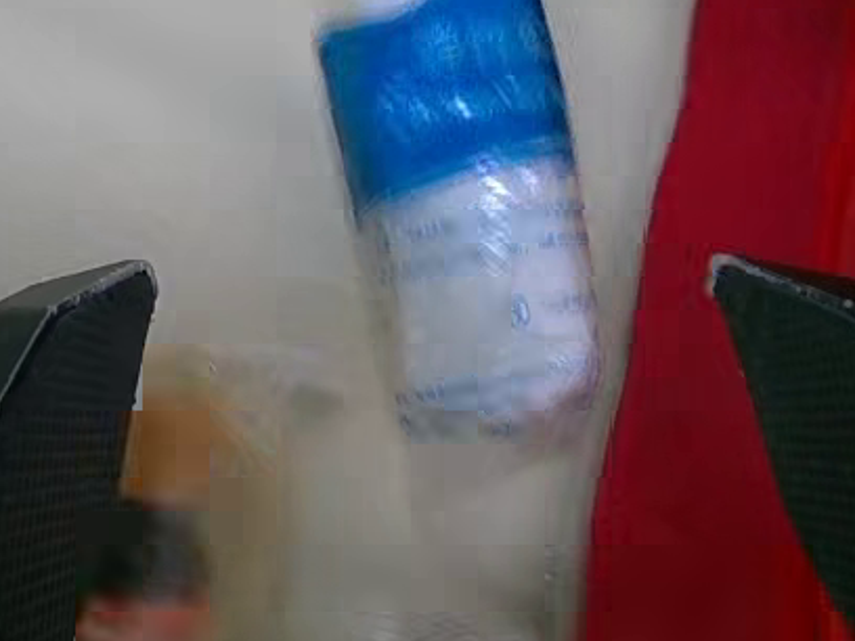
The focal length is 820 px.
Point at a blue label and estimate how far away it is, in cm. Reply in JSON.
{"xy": [449, 86], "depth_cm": 13.1}
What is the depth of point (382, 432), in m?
0.14
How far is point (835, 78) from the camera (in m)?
0.16
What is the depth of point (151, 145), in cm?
14.3
